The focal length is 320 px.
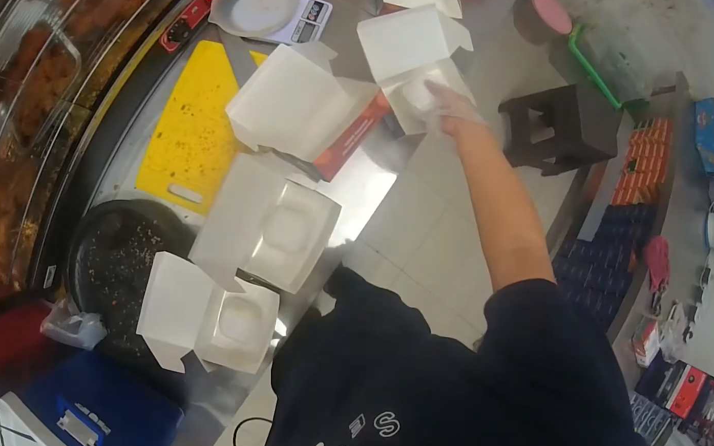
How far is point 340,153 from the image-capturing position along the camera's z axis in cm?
50.3

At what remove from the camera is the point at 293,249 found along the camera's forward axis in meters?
0.582

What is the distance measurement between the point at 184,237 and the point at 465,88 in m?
0.630

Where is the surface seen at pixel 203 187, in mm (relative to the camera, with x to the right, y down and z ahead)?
(-296, -77, 561)

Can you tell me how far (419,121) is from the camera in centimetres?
53.7

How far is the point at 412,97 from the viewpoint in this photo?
0.544 metres

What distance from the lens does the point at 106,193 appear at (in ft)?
1.767

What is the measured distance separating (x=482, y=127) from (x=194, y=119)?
20.66 inches

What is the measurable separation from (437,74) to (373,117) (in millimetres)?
228

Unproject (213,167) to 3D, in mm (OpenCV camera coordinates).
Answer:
(-273, -113, 560)

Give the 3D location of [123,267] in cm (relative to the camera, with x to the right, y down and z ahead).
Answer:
(-49.2, 8.0, 52.6)

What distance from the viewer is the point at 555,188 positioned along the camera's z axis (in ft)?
4.967

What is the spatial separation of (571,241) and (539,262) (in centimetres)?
138.6

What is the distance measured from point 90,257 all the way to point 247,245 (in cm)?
39.8

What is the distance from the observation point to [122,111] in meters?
0.519

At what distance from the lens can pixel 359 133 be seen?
1.671 ft

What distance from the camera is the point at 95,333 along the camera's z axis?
45.7cm

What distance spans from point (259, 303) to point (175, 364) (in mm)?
209
